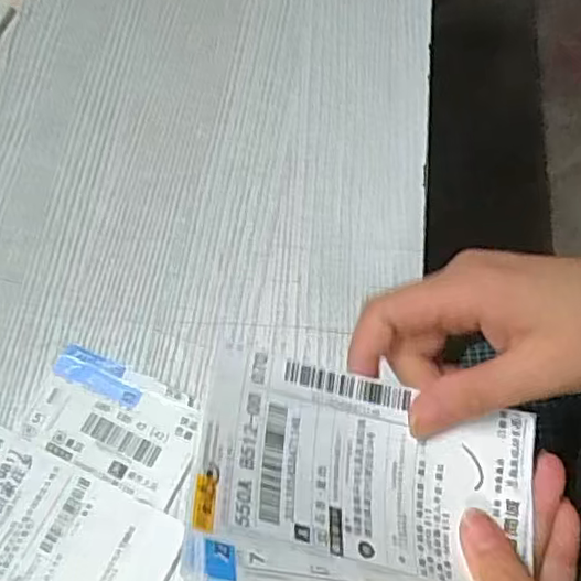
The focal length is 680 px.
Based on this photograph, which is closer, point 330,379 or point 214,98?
point 330,379

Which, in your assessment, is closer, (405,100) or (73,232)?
(73,232)

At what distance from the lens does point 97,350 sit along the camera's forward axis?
361 millimetres

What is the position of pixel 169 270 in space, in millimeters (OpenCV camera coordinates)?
(-69, -11, 384)

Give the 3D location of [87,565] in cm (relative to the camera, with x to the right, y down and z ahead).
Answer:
(-9.2, 12.5, 31.2)

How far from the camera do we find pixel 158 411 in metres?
0.345

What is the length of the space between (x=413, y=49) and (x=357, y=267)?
0.579 feet

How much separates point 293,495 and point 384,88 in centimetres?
29.5

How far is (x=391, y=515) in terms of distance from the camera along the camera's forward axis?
10.16 inches

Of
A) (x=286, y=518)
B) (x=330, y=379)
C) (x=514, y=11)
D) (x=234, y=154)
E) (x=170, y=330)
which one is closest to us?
(x=286, y=518)

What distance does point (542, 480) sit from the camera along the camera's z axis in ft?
0.903

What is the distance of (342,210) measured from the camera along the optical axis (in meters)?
0.402

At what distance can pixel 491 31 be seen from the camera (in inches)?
55.18

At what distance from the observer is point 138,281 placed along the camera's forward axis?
0.382 metres

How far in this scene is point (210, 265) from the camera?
0.386 meters

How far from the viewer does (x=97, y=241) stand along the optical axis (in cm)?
39.3

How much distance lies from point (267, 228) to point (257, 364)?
144 mm

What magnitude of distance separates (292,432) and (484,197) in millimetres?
1009

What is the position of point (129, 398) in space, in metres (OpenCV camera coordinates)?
(-0.083, 0.055, 0.348)

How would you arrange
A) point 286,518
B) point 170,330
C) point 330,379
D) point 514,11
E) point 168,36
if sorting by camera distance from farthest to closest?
point 514,11 → point 168,36 → point 170,330 → point 330,379 → point 286,518

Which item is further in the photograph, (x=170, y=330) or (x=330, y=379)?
(x=170, y=330)

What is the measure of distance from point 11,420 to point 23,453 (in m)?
0.019

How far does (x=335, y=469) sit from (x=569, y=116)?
117.1 cm
